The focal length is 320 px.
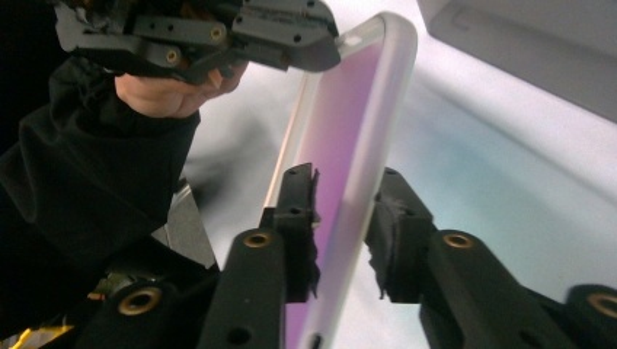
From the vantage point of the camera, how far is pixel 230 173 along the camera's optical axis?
0.37 meters

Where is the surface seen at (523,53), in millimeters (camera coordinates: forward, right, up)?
(237, 163, 92)

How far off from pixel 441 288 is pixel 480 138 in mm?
204

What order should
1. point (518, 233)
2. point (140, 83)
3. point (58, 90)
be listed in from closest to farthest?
point (140, 83), point (518, 233), point (58, 90)

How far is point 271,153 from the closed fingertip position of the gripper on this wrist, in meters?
0.24

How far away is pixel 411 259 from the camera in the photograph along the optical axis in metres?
0.08

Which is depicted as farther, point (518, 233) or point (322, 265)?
point (518, 233)

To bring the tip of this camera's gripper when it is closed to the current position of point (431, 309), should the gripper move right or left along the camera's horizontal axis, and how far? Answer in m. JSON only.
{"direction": "right", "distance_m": 0.020}

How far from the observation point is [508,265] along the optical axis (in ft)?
0.64

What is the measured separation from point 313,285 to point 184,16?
0.14 metres

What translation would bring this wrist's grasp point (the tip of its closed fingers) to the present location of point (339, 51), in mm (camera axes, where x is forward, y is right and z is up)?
(12, 4, 55)

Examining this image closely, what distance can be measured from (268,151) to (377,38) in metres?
0.26

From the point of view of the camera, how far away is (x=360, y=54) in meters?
0.11

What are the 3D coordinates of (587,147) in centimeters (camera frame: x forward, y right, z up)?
(19.7, 17.5, 1.7)

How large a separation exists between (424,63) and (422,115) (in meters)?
0.06

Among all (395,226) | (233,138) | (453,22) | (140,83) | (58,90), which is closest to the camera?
(395,226)

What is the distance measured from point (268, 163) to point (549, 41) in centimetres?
26.2

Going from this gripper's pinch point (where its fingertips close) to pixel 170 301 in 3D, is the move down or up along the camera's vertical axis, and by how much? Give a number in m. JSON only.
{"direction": "down", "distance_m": 0.017}

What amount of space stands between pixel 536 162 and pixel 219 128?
34.7 cm

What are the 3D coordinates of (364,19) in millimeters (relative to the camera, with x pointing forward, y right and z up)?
(352, 63, 172)

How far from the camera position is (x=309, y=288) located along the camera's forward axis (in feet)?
0.27

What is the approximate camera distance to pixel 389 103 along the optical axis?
3.68 inches

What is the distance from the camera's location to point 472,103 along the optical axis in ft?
0.81

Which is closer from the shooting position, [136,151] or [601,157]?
[601,157]

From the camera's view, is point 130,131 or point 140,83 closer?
point 140,83

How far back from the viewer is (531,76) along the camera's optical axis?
8.95 inches

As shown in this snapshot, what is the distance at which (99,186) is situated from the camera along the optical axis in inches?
10.24
